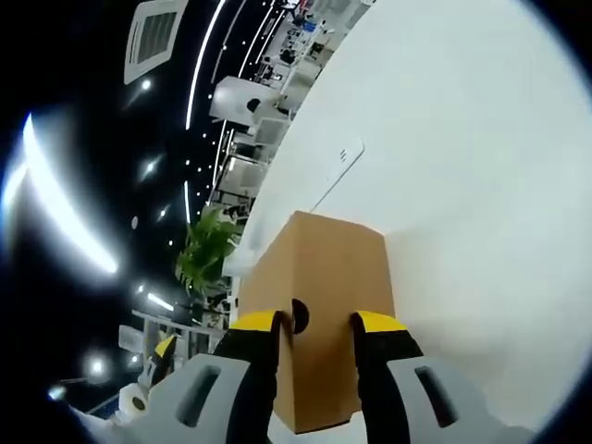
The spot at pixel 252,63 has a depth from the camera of 411 cm.
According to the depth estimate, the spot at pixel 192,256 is 65 cm from the camera.
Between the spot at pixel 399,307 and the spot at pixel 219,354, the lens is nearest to the spot at pixel 219,354.
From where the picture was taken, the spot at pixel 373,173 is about 22 cm away.
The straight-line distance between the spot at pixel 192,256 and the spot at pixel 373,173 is 70 cm.
